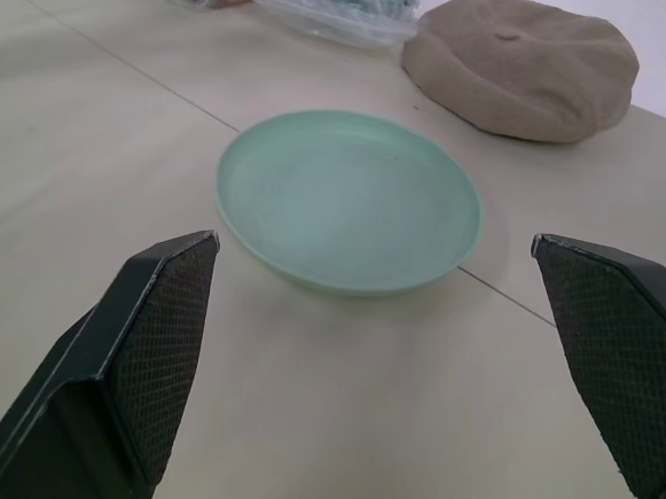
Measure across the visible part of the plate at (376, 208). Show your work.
Physical size ≈ 18.4 cm
Edges: (218, 180), (480, 227)
Size in the image = √((480 − 218)² + (227 − 180)²) = 266 px
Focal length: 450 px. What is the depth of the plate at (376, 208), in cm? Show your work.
Distance = focal length × physical size ÷ size in the image = 450 × 18.4 ÷ 266 = 31.1 cm
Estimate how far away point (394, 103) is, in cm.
46.9
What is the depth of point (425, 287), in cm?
29.1
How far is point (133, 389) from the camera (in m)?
0.063
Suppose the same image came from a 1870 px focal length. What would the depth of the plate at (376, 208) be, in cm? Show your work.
Distance = focal length × physical size ÷ size in the image = 1870 × 18.4 ÷ 266 = 129.4 cm
